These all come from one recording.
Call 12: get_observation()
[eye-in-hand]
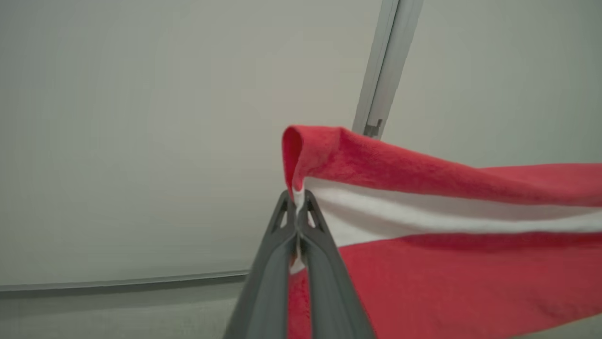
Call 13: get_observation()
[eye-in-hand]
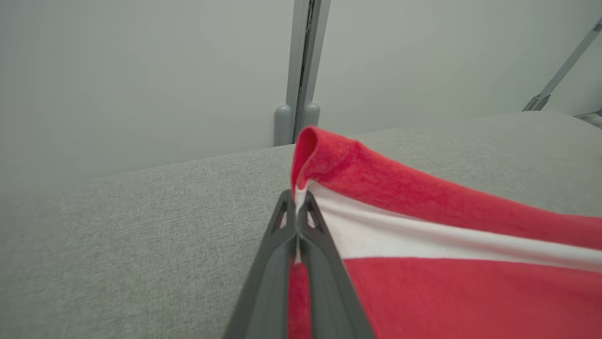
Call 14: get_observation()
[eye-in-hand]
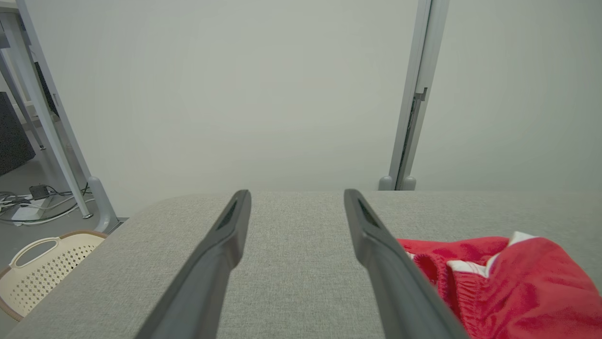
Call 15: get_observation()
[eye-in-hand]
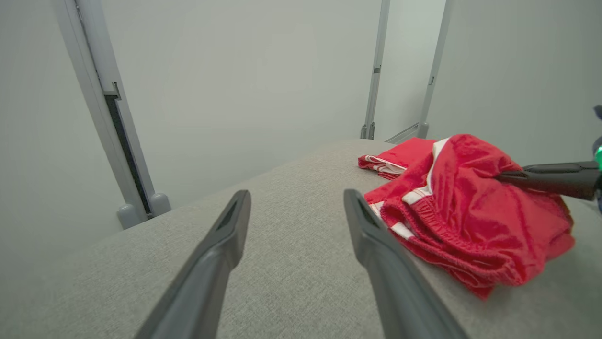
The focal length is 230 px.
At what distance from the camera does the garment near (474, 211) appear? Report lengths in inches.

8.7 inches

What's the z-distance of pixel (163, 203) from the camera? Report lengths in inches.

23.8 inches

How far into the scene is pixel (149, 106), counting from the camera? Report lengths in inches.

20.7 inches

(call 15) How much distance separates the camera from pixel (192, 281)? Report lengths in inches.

2.4 inches

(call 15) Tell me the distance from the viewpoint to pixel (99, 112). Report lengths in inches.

18.4 inches

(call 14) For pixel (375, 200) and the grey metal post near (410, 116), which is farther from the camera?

The grey metal post near (410, 116)

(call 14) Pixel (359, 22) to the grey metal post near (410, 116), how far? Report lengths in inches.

11.5 inches

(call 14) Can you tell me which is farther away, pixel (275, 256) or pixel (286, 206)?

Pixel (286, 206)

